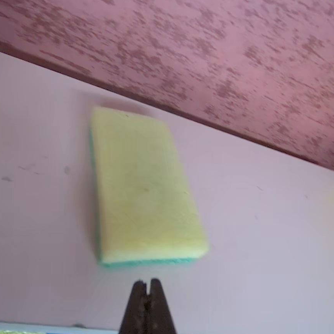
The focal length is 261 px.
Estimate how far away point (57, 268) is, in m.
0.145
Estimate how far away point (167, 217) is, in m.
0.173
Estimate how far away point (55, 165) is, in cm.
18.8
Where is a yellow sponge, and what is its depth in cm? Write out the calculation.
Pixel: (144, 185)
Opposite edges: (144, 115), (154, 263)
Size in the image = sqrt((154 - 144)^2 + (263 - 115)^2) = 148 px
Physical size ≈ 11.3 cm
Depth = focal length * physical size / size in the image = 261 * 11.3 / 148 = 19.9 cm
